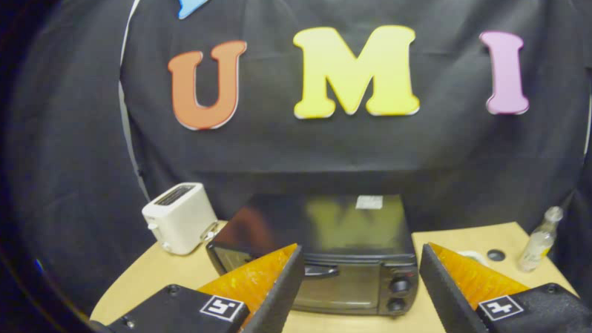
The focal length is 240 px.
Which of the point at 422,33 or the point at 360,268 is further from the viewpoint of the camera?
the point at 422,33

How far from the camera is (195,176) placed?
2.734ft

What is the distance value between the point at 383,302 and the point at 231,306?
1.093 ft

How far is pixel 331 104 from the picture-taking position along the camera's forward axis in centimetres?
64.5

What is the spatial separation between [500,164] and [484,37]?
0.462 metres

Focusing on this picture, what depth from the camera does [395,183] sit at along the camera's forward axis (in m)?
0.647

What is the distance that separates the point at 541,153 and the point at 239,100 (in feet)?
3.311

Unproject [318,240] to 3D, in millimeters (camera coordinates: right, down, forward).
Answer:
(30, 135, 365)

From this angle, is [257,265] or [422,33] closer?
[257,265]

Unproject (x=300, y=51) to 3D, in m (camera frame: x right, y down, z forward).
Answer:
(-0.009, -0.377, 0.620)

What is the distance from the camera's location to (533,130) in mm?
451

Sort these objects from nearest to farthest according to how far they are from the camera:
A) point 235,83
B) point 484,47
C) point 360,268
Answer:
1. point 360,268
2. point 484,47
3. point 235,83

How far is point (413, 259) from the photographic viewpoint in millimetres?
275

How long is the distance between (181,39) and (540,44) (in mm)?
1256

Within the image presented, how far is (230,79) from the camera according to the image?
0.698 metres

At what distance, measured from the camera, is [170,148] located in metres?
0.837

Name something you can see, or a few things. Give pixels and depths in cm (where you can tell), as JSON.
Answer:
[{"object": "clear bottle", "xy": [539, 240]}, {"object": "slim bar handle", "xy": [320, 271], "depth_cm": 30.6}, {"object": "white toaster", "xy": [179, 216], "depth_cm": 59.2}]

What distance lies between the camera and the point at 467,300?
0.212 feet
